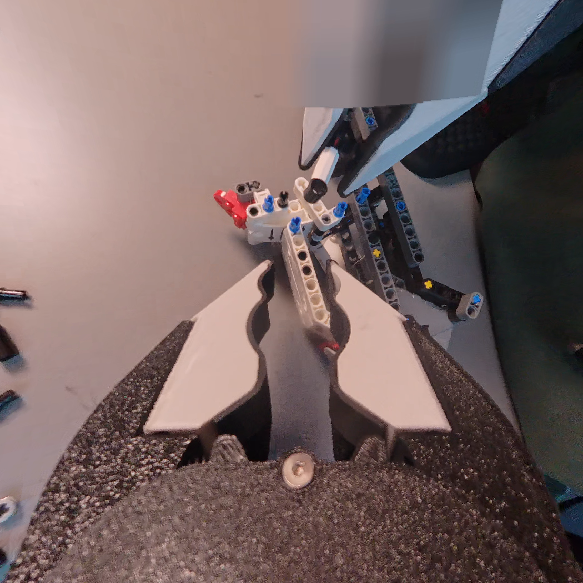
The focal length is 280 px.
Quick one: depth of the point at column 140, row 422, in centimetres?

6.6

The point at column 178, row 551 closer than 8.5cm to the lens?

yep

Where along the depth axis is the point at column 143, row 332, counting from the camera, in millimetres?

149

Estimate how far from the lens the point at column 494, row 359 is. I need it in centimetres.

25.6

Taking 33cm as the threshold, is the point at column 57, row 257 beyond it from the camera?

nope

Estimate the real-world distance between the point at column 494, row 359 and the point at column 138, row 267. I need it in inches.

12.1

